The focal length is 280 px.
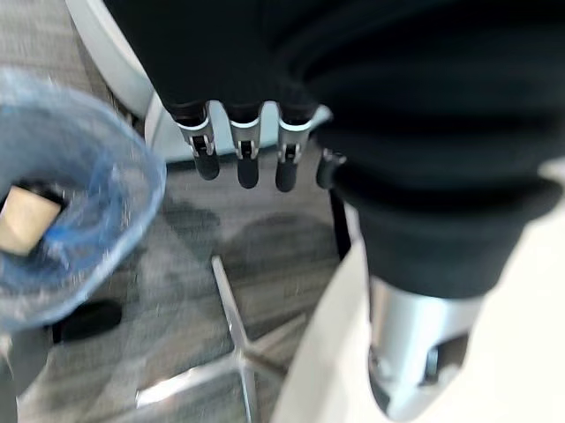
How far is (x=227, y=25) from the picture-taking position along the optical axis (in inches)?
2.39

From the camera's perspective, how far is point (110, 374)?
500 mm

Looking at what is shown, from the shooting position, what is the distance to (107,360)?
1.636ft

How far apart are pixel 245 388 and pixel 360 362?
1.920 feet

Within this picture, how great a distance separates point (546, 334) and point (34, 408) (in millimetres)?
660

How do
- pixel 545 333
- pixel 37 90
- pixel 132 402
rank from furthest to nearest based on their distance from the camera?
pixel 132 402, pixel 37 90, pixel 545 333

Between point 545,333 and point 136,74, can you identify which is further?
point 136,74

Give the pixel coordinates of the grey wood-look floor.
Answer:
(185, 264)

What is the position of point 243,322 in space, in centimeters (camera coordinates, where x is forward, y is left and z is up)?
(62.6, 10.2, -21.6)

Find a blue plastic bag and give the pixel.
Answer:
[62, 195]

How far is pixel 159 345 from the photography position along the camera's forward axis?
541mm

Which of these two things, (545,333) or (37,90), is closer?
(545,333)

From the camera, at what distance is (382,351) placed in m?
0.074

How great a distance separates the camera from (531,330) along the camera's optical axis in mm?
129

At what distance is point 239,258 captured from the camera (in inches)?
25.11

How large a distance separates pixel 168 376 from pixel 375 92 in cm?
63.8

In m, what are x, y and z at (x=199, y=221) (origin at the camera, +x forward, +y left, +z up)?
(0.598, 0.193, 0.012)

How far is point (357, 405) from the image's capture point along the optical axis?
111mm

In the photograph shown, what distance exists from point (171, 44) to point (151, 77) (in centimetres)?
2.1
